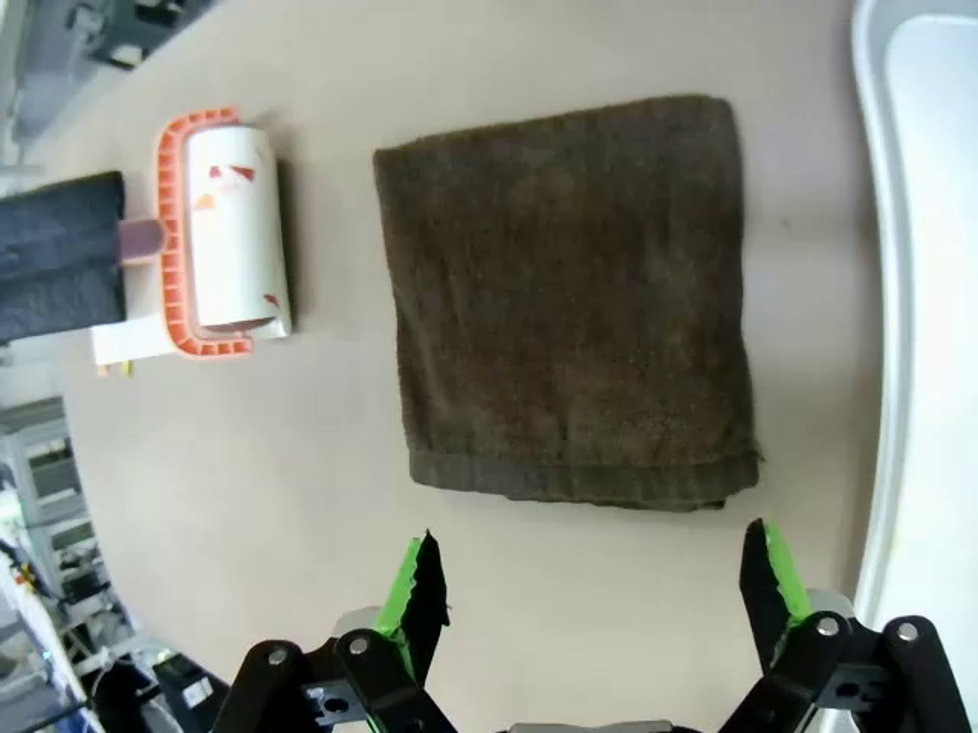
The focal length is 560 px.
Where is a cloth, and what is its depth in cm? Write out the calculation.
Location: (573, 292)
Edges: (553, 117), (597, 504)
Span in pixels = √((597 − 553)² + (504 − 117)²) = 389 px
Real span ≈ 15.8 cm
Distance = focal length × real span / span in pixels = 560 × 15.8 / 389 = 22.7 cm
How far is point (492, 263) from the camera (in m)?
0.229
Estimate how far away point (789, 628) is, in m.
0.082
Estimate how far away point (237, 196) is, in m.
0.251
